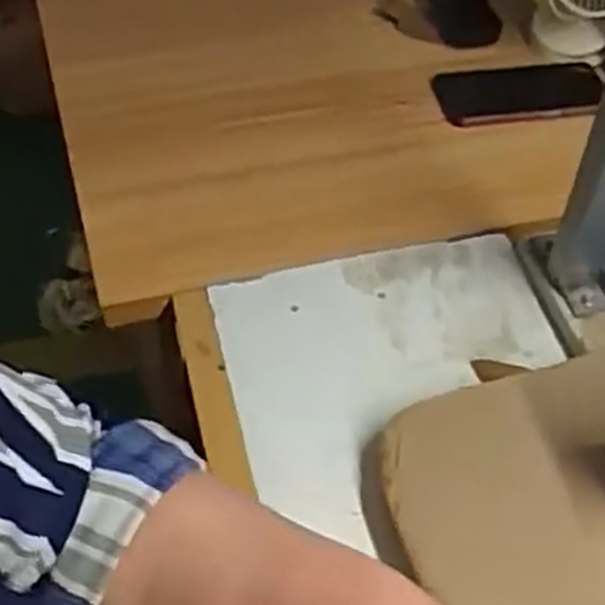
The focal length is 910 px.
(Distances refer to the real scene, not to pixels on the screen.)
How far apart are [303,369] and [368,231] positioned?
15.0 centimetres

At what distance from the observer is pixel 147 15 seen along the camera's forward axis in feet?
3.295

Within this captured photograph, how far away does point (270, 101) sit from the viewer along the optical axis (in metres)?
0.879

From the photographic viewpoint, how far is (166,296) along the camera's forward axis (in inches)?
27.99

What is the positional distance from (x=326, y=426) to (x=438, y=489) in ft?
0.308

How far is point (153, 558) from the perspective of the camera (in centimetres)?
36.0

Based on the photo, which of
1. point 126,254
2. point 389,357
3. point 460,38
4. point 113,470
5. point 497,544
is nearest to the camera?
point 113,470

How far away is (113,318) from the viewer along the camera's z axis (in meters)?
0.717

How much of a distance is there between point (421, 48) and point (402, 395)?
456 millimetres

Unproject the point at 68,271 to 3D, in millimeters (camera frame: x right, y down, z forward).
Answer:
(-457, -60, 1793)

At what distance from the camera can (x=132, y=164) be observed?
0.819 m

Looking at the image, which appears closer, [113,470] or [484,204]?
[113,470]

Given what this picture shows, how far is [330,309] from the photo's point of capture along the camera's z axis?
695 mm

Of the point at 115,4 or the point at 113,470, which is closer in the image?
the point at 113,470

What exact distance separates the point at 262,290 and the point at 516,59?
0.420 m

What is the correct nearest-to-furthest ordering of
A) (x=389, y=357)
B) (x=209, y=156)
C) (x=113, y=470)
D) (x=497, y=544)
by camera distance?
(x=113, y=470)
(x=497, y=544)
(x=389, y=357)
(x=209, y=156)

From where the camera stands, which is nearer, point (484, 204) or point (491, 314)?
point (491, 314)

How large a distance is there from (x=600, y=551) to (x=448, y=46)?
0.583 m

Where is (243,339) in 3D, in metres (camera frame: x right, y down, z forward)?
(-0.044, 0.028, 0.678)

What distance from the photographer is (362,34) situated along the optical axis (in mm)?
979

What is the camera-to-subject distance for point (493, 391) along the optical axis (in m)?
0.606

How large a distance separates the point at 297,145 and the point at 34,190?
1.361 m

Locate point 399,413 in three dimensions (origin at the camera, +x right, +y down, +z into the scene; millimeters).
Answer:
(64, 73, 600)
